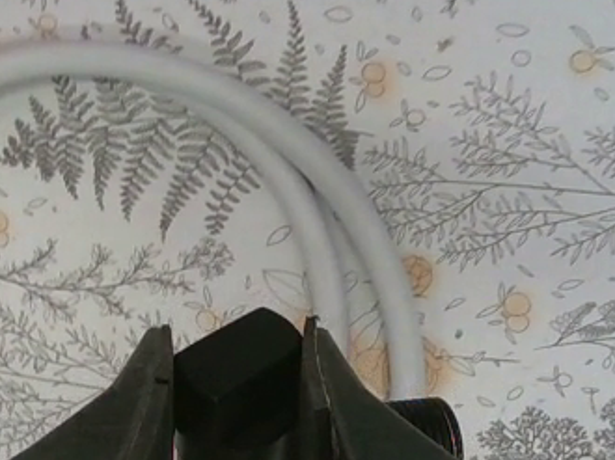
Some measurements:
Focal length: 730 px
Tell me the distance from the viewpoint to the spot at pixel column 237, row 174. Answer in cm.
Roughly 30.6 cm from the viewpoint.
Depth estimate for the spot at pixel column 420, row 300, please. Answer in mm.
About 305 mm.
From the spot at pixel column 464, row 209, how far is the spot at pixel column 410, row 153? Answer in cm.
3.1 cm
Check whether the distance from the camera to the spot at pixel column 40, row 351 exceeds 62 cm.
no
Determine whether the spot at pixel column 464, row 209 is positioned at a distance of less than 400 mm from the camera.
yes
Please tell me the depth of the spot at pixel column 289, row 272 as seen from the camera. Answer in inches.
The camera is 12.2 in from the spot at pixel column 289, row 272.
